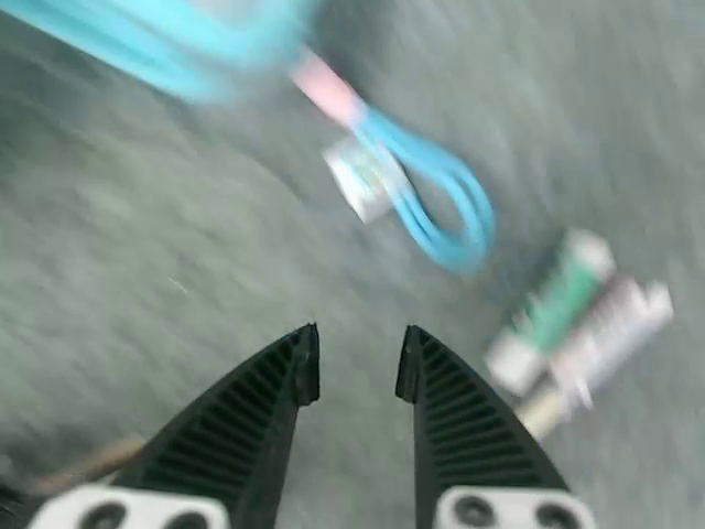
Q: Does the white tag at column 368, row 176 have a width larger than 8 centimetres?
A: nope
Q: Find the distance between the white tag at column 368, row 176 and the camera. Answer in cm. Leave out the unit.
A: 23.3
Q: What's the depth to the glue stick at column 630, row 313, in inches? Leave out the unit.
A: 10.2
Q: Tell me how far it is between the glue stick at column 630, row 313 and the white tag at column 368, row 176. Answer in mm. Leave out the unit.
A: 154
